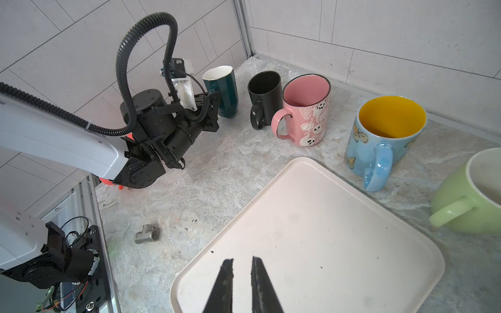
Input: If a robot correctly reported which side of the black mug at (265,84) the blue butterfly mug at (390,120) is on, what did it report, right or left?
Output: right
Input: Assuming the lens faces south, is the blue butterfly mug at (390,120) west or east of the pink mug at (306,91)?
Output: west
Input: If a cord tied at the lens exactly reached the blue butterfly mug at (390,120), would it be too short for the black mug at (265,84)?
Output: yes
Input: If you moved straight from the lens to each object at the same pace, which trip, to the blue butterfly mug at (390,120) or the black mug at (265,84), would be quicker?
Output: the blue butterfly mug
